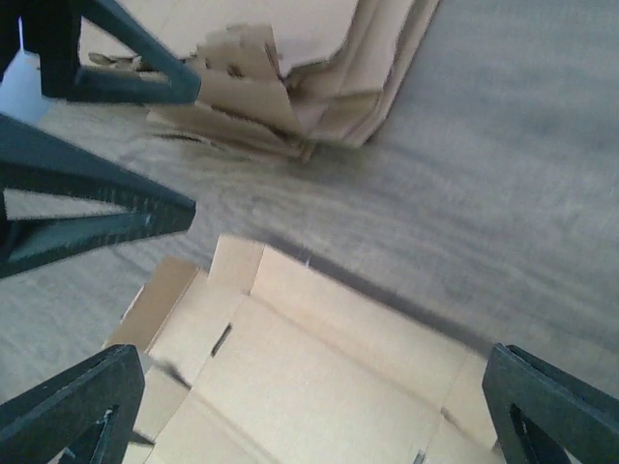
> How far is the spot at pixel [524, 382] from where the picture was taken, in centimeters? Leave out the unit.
7.8
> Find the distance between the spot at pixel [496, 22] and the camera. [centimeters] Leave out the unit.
39.6
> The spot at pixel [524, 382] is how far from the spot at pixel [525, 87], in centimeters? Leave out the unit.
36.0
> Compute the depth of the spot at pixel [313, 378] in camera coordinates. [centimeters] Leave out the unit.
29.3
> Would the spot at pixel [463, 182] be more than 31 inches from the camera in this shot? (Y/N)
N
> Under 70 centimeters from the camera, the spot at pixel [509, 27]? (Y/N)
Y
